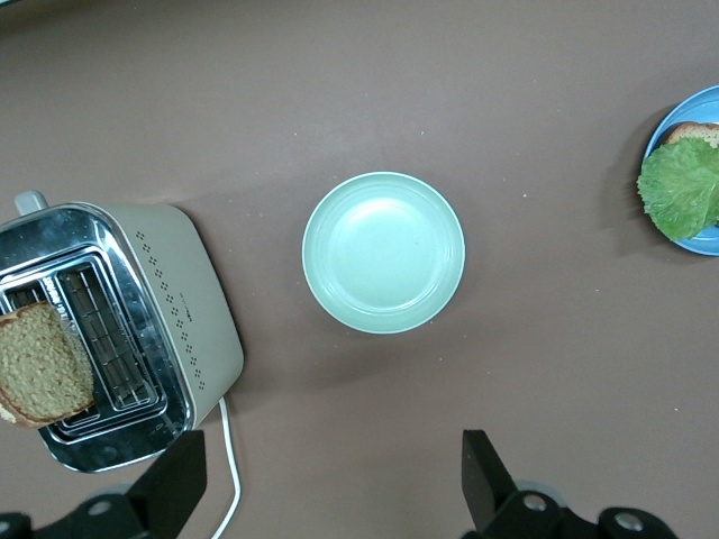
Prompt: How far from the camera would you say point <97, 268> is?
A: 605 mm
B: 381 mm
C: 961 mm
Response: B

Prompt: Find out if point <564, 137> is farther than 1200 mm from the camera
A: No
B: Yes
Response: A

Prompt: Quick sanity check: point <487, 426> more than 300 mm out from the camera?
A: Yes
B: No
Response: A

